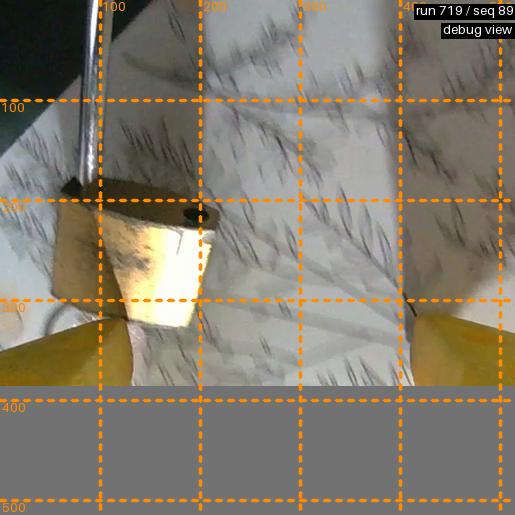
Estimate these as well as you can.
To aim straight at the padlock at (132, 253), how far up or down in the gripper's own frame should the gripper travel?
0.7 in up

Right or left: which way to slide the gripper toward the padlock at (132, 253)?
left

